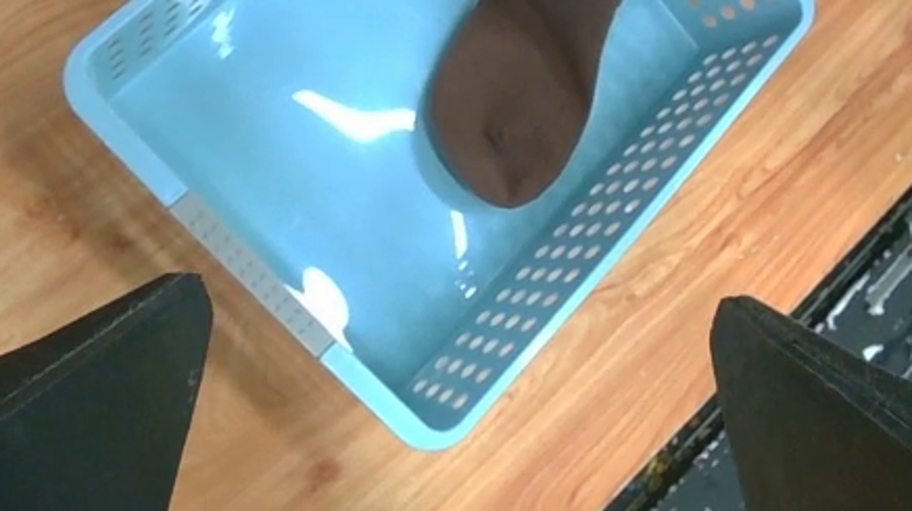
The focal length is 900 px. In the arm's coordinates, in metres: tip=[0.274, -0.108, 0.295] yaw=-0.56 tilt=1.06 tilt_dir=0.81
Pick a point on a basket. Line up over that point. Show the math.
Basket: pixel (245, 84)
Spot straight below the gripper: (275, 314)
Error right in the image ≈ -0.009 m
Error up in the image ≈ 0.108 m
Image right, in the arm's axes = (cos(yaw), sin(yaw)) = (cos(-0.56), sin(-0.56)) = (0.847, -0.531)
Image up, in the arm's axes = (-sin(yaw), cos(yaw)) = (0.531, 0.847)
Move = error right × image right + error up × image up = -0.009 × (0.847, -0.531) + 0.108 × (0.531, 0.847) = (0.050, 0.096) m
Target = tip + move = (0.274, -0.108) + (0.050, 0.096) = (0.324, -0.012) m
Distance to move = √(0.050² + 0.096²) = 0.108 m
Already lined up (within 0.02 m)? 0.108 ≥ 0.02, so no
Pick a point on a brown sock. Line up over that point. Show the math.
Brown sock: pixel (508, 105)
Spot straight below the gripper: (275, 314)
Error right in the image ≈ 0.118 m
Error up in the image ≈ 0.107 m
Image right, in the arm's axes = (cos(yaw), sin(yaw)) = (cos(-0.56), sin(-0.56)) = (0.847, -0.531)
Image up, in the arm's axes = (-sin(yaw), cos(yaw)) = (0.531, 0.847)
Move = error right × image right + error up × image up = 0.118 × (0.847, -0.531) + 0.107 × (0.531, 0.847) = (0.157, 0.028) m
Target = tip + move = (0.274, -0.108) + (0.157, 0.028) = (0.431, -0.080) m
Distance to move = √(0.157² + 0.028²) = 0.159 m
Already lined up (within 0.02 m)? 0.159 ≥ 0.02, so no
